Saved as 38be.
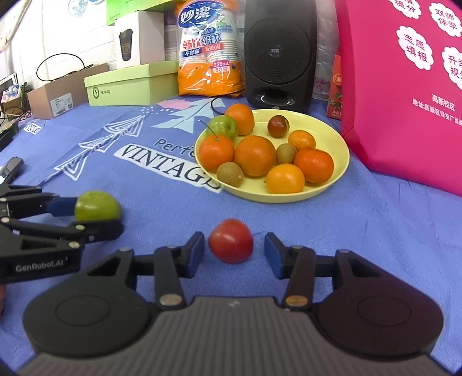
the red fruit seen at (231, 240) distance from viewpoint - 142 mm
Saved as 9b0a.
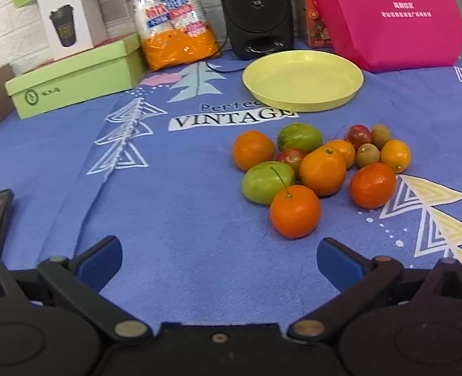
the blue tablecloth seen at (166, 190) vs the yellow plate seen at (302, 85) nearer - the blue tablecloth
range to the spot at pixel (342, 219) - 243 mm
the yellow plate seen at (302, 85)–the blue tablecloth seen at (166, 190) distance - 273 mm
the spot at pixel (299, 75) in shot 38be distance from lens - 310 mm
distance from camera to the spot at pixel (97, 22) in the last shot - 528 mm
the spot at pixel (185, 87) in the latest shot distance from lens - 502 mm
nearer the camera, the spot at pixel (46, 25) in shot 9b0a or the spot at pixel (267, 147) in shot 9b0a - the spot at pixel (267, 147) in shot 9b0a
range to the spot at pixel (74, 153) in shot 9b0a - 387 mm
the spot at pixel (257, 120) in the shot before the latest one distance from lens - 316 mm
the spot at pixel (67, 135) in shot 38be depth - 345 mm
